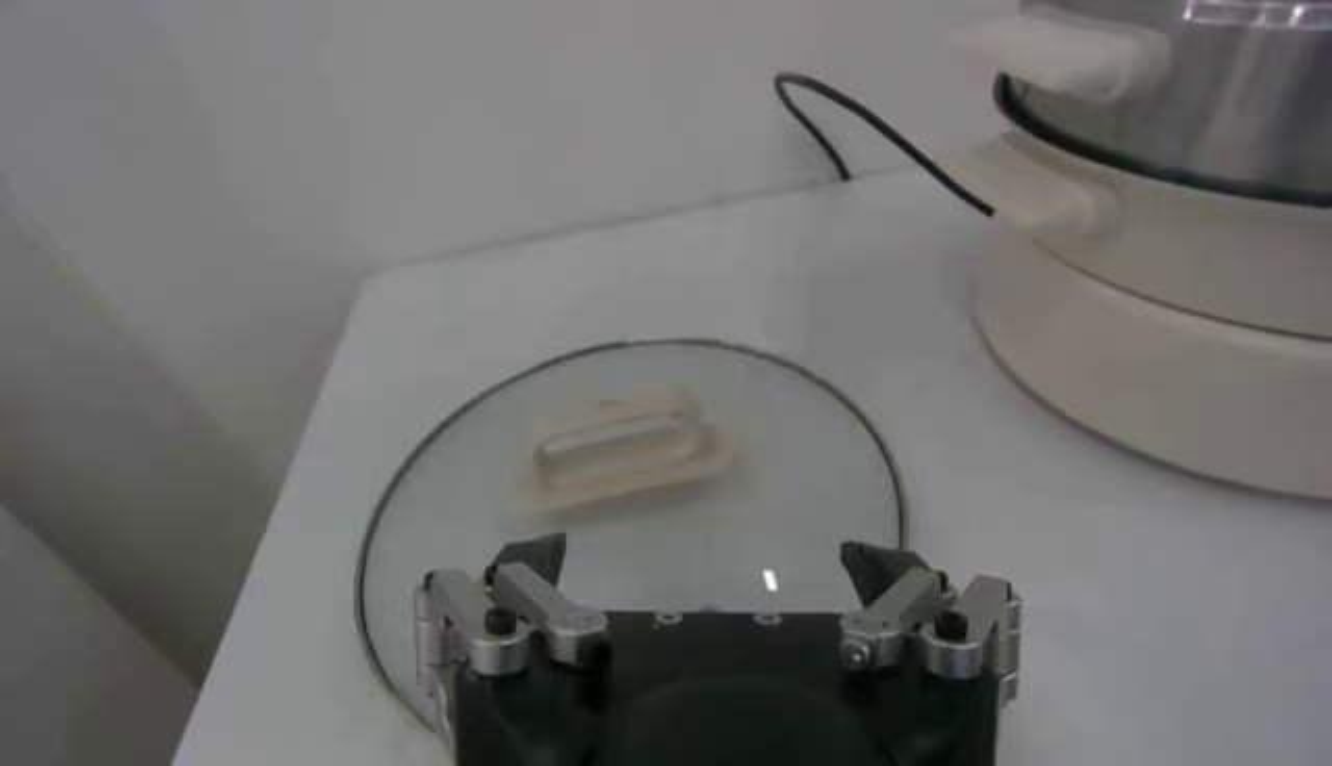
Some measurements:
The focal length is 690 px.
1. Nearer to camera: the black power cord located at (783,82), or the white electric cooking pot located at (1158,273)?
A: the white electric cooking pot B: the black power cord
A: the white electric cooking pot
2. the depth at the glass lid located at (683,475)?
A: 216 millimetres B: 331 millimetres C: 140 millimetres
B: 331 millimetres
